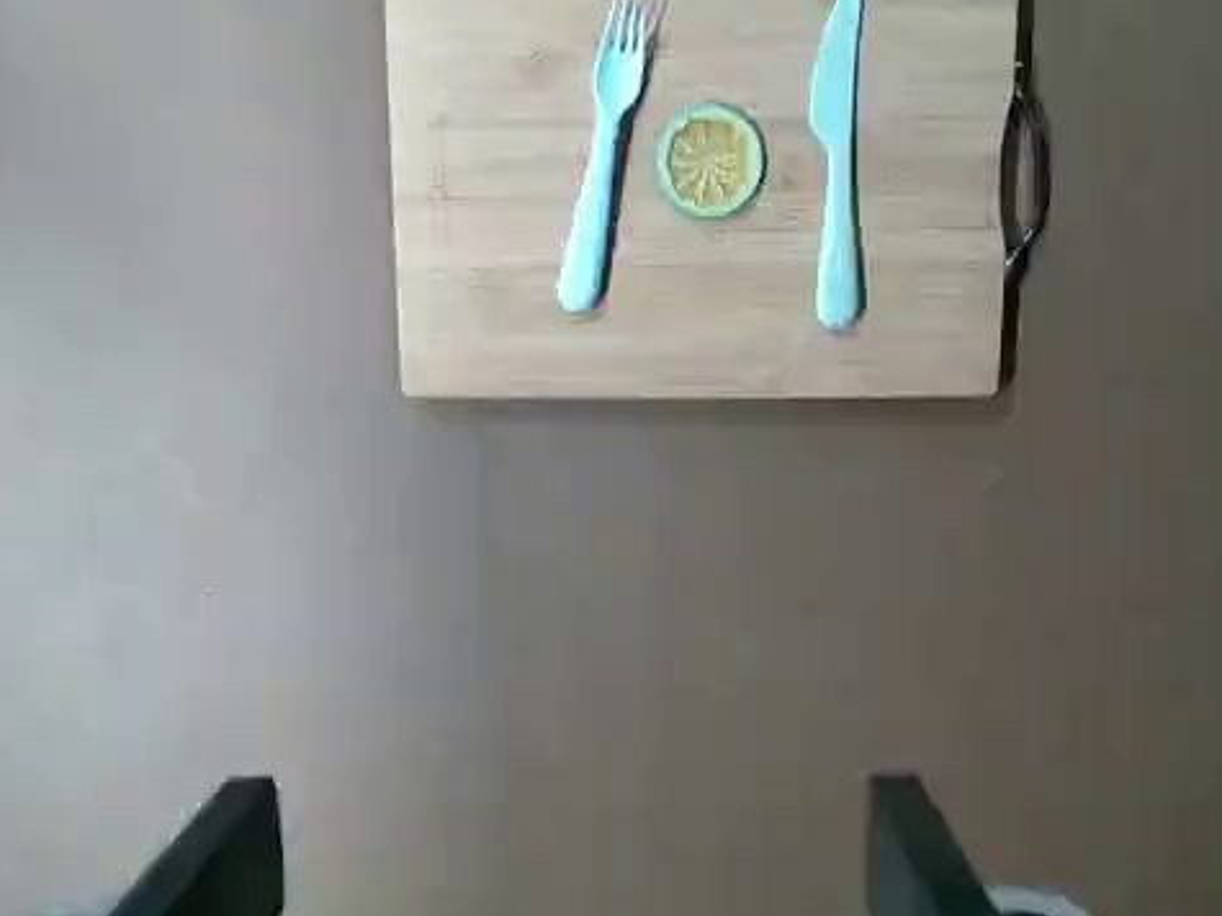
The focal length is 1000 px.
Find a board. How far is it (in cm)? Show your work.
Pixel: (711, 343)
Opposite edges: (392, 167), (1048, 167)
Span in pixels = 1048 − 392 = 656 px
True span ≈ 35.6 cm
Depth = focal length × true span / span in pixels = 1000 × 35.6 / 656 = 54.3 cm
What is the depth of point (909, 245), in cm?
53.8
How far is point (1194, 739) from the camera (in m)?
0.585
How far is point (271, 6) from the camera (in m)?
0.542
